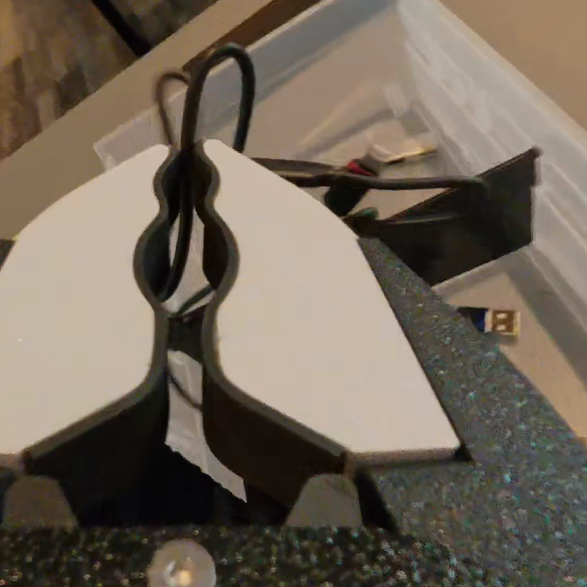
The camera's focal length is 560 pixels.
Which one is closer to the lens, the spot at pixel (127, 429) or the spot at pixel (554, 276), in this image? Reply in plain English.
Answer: Depth-wise, of the spot at pixel (127, 429) and the spot at pixel (554, 276), the nearer is the spot at pixel (127, 429).
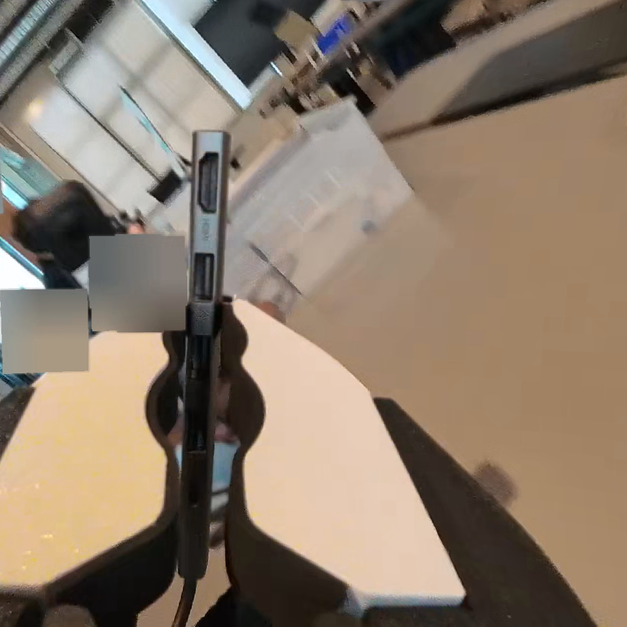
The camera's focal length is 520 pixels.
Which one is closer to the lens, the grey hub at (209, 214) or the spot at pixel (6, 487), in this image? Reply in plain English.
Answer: Depth-wise, of the grey hub at (209, 214) and the spot at pixel (6, 487), the nearer is the spot at pixel (6, 487).
